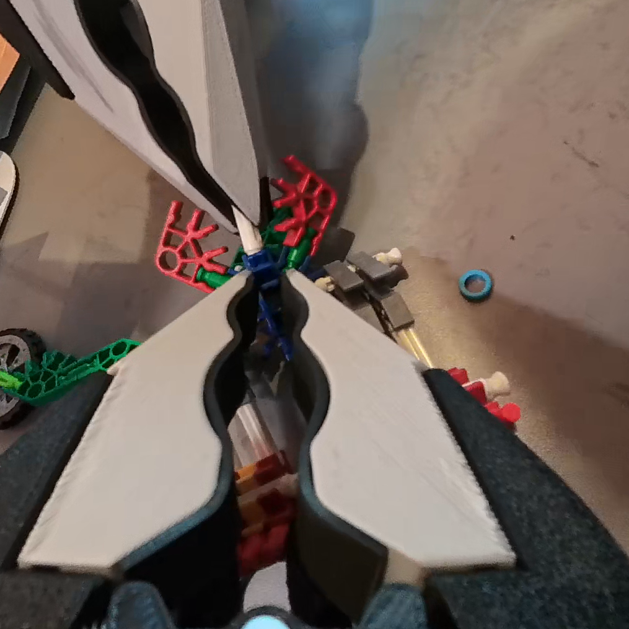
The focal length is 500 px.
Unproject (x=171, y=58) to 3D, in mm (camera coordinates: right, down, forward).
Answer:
(-37, -66, 128)

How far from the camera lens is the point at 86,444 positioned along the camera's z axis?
3.00 inches

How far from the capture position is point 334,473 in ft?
0.245

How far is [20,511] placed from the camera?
6.5 centimetres

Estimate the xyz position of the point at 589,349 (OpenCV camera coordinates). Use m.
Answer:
(0.076, 0.010, 0.147)

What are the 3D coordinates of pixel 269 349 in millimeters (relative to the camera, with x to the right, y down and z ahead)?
(-16, 12, 163)

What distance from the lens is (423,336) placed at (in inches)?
6.40

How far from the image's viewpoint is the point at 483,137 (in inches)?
7.03

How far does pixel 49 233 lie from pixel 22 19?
0.118 m

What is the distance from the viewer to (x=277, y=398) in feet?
0.562

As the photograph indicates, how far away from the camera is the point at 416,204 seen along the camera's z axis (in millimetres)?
178

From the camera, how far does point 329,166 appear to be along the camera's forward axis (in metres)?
0.196

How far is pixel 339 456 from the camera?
0.254 feet
